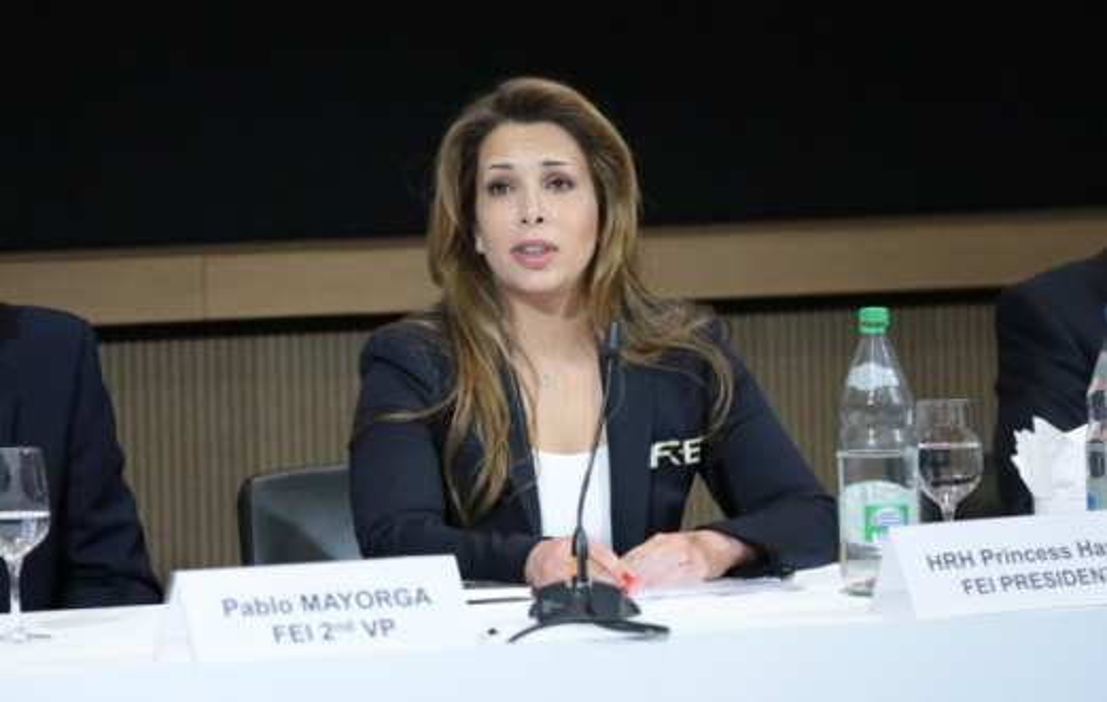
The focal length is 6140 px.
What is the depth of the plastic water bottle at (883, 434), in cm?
601.7
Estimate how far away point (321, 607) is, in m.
5.52
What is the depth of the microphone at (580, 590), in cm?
564.2
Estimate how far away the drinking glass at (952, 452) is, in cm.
596.9
